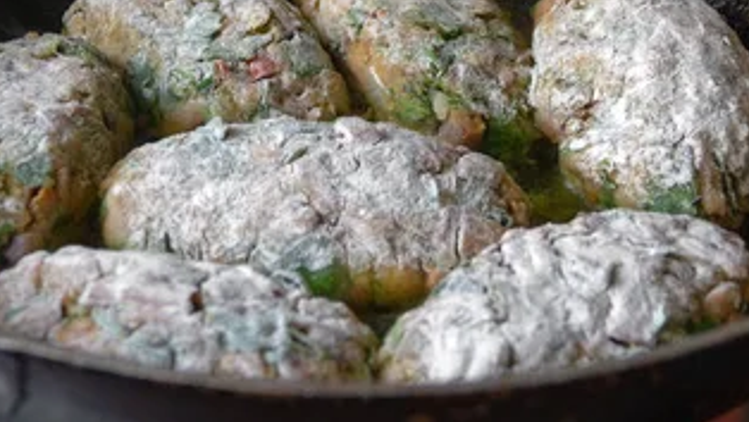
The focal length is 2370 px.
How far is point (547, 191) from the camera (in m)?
0.54
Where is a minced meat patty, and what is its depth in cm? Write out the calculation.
Position in the image: (313, 203)
Opposite edges: (103, 194), (523, 218)
Size in pixels = sqrt((523 - 103)**2 + (218 - 194)**2) = 421 px
Physical size ~ 8.8 cm
Distance from the camera = focal length * physical size / size in pixels = 2370 * 8.8 / 421 = 49.5 cm
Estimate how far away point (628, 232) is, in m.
0.48
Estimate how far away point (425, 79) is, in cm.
54.7
